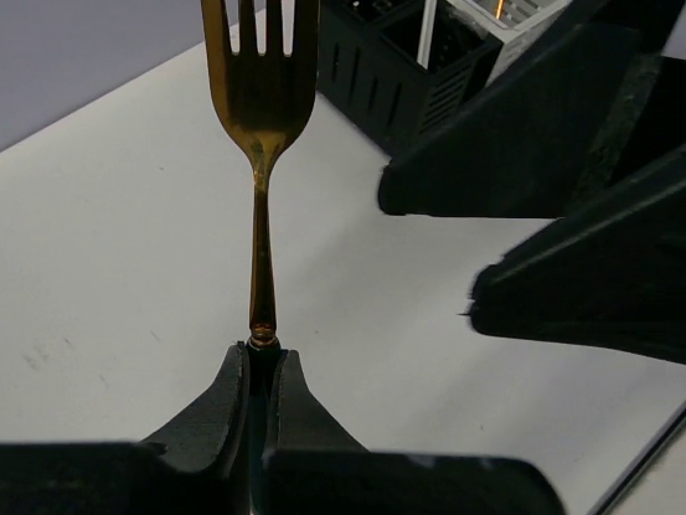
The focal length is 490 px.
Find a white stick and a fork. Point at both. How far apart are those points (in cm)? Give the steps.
White stick: pixel (428, 19), depth ~ 48.4 cm
Fork: pixel (262, 92), depth ~ 10.8 cm
Offset across the image ~ 27.9 cm
Depth offset = 48.4 - 10.8 = 37.6 cm
Straight-line distance = sqrt(offset across the image**2 + depth offset**2) = sqrt(27.9**2 + 37.6**2) = 46.8 cm
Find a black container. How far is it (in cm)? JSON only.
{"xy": [372, 80], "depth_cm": 50.4}
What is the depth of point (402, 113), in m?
0.500
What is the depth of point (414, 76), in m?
0.458
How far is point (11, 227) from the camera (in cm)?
53.6
